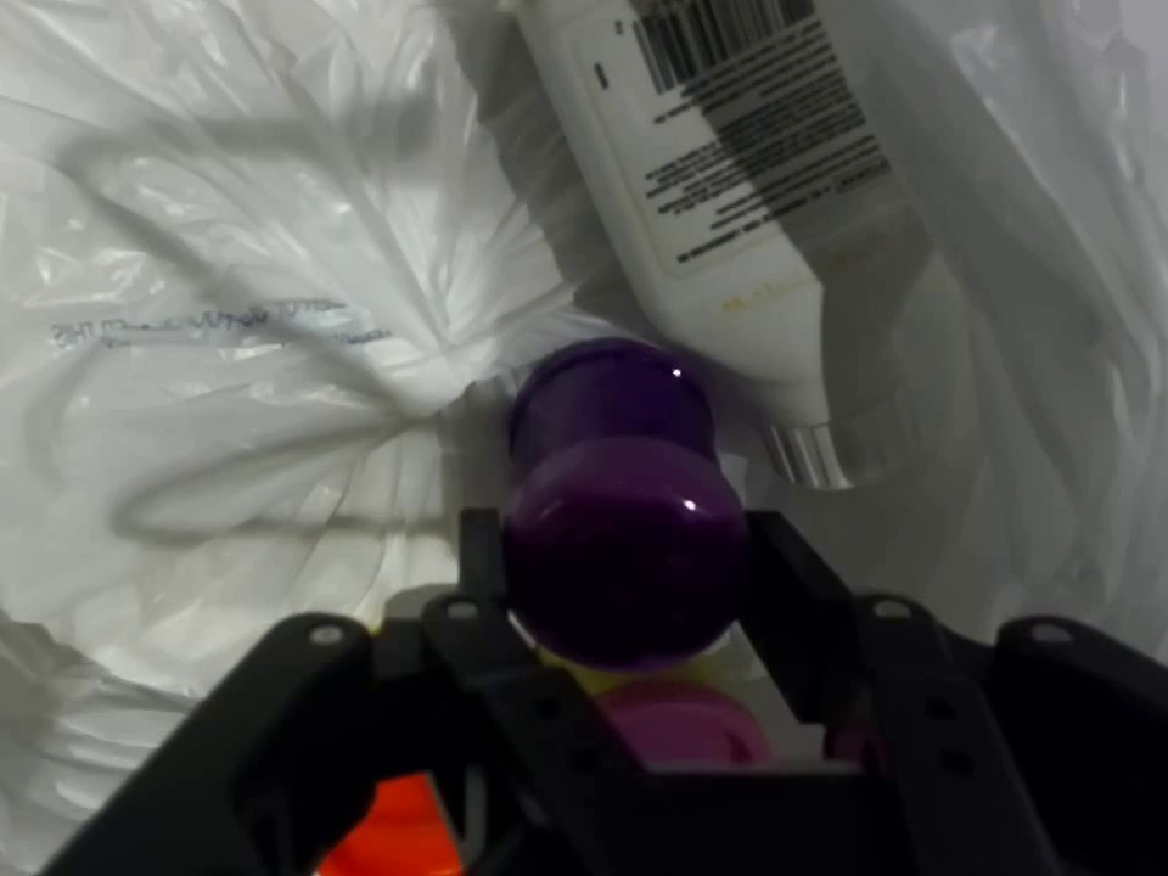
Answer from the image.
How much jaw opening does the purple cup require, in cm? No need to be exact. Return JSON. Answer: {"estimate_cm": 4}
